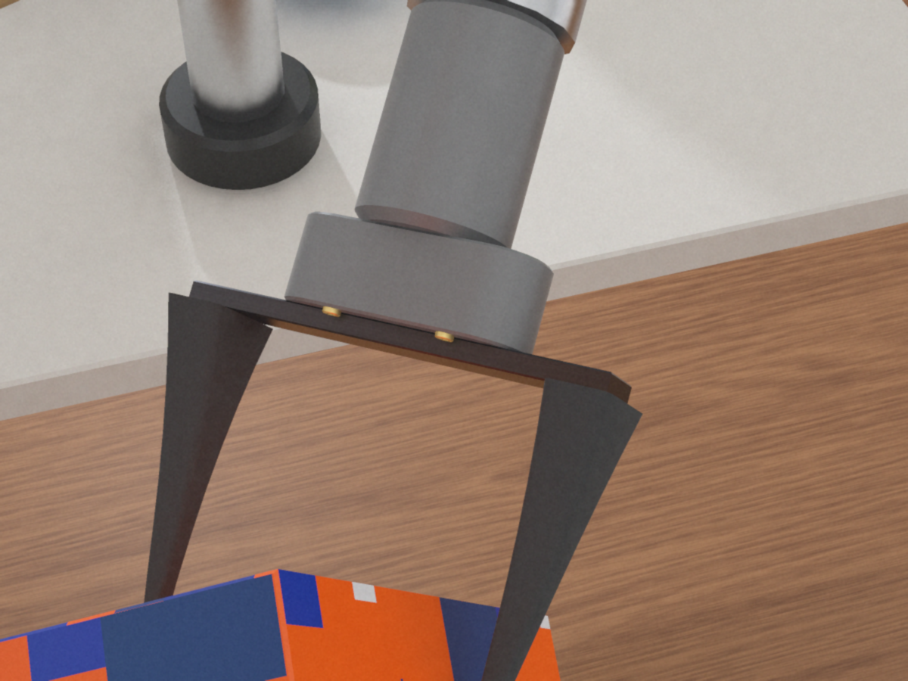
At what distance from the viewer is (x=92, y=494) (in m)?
1.527

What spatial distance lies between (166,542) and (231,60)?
1.311ft

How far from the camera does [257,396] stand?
1.604 m

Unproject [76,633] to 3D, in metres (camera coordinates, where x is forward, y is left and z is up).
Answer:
(0.352, 0.082, -0.064)

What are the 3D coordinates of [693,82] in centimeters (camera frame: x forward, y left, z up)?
(90.2, -13.3, 14.3)

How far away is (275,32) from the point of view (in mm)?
807

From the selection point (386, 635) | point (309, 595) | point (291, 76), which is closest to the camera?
point (309, 595)

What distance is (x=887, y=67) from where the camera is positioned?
91.1 centimetres

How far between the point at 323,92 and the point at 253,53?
101 millimetres

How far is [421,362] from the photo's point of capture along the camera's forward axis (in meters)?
1.633

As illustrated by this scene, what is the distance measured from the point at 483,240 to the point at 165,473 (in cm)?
11.1

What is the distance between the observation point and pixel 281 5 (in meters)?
0.943

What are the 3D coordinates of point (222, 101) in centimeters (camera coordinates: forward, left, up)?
(81.7, 11.7, 12.1)

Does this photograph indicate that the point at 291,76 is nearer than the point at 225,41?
No

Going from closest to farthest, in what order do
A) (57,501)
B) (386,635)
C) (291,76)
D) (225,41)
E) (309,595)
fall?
(309,595)
(386,635)
(225,41)
(291,76)
(57,501)

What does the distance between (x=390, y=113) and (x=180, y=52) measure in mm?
511

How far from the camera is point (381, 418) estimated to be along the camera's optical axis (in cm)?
158.7

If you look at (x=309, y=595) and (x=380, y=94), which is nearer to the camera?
(x=309, y=595)

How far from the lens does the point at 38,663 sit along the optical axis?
354mm

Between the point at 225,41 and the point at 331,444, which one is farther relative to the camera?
the point at 331,444

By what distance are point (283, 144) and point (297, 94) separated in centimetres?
3.1

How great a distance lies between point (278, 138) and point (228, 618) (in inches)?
20.19

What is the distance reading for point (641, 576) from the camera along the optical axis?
1473 millimetres
